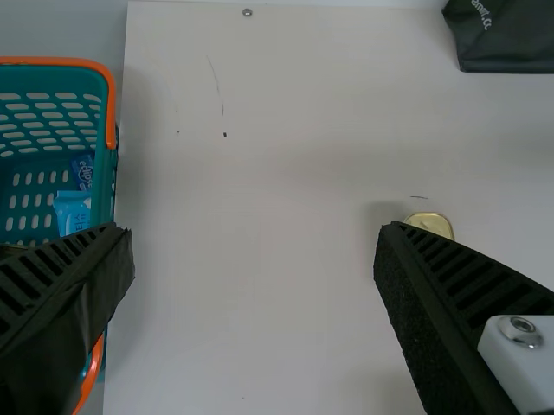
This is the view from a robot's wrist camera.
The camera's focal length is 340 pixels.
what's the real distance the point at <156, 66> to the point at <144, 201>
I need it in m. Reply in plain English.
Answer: A string stretched from the point at <156, 66> to the point at <144, 201> would measure 0.19 metres.
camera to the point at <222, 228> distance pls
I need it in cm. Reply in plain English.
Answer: The estimated depth of the point at <222, 228> from the camera is 39 centimetres.
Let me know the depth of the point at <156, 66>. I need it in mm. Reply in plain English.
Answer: The point at <156, 66> sits 450 millimetres from the camera.
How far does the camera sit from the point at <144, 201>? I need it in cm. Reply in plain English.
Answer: The range from the camera to the point at <144, 201> is 39 centimetres.
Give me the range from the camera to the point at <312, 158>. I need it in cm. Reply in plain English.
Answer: The camera is separated from the point at <312, 158> by 43 centimetres.
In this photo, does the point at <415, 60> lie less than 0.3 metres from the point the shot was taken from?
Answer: No
